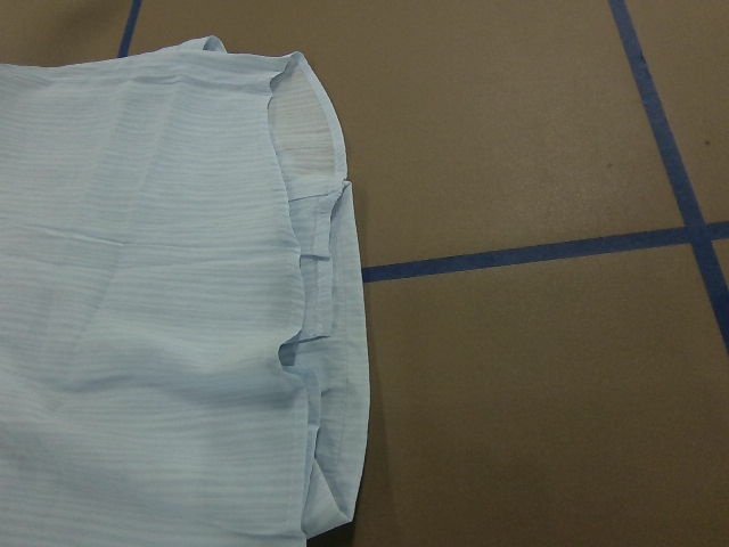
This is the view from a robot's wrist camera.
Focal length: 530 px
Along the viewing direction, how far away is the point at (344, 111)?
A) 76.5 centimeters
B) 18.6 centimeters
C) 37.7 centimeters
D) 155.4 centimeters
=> C)
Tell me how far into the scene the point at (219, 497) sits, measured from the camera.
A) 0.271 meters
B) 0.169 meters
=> A)
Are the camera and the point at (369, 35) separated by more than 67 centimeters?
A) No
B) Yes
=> A)
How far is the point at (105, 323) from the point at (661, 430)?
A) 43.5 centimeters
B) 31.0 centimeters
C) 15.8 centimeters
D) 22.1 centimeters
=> B)
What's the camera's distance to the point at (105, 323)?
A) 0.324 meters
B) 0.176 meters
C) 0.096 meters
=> A)
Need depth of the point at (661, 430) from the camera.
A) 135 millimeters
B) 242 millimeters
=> B)
